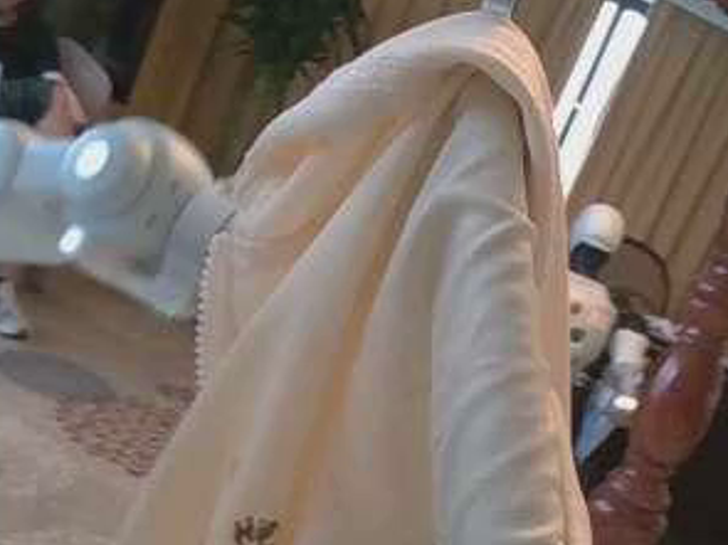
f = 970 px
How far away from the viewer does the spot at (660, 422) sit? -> 100.6 cm.
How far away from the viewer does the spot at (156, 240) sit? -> 62.4 cm.
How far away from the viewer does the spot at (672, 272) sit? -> 507.2 cm.
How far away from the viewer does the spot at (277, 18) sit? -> 448.5 cm.
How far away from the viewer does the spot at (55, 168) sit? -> 64.1 cm.
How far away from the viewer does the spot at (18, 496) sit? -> 225.7 cm.
